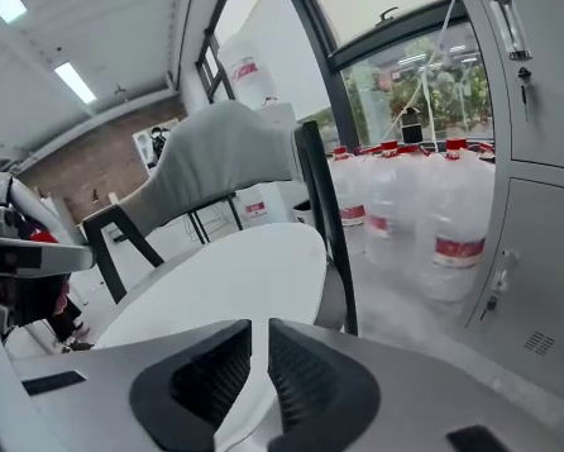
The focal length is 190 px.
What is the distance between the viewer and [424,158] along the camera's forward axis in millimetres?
506

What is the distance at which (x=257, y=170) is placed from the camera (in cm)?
49.1

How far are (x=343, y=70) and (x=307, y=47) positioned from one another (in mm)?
369

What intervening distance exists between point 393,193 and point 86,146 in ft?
16.507

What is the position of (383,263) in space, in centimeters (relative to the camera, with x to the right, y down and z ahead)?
(47.2, 17.4, 84.0)

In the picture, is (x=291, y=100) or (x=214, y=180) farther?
(x=291, y=100)

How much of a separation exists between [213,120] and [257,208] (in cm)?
104.9

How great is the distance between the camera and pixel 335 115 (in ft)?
4.085

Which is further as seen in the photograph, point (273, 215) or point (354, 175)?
point (273, 215)

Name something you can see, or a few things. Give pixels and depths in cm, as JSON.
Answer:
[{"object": "cushion", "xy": [223, 158], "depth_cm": 51.5}]

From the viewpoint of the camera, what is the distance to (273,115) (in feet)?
3.392

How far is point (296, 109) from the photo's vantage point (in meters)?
1.669

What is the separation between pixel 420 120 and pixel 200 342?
3.640 feet

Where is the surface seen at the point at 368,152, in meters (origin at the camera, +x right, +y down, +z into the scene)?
(0.384, -0.317, 0.786)

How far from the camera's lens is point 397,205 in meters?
0.666

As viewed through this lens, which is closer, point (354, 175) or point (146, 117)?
point (354, 175)

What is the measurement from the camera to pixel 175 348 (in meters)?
0.064

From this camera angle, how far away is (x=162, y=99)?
10.462 ft
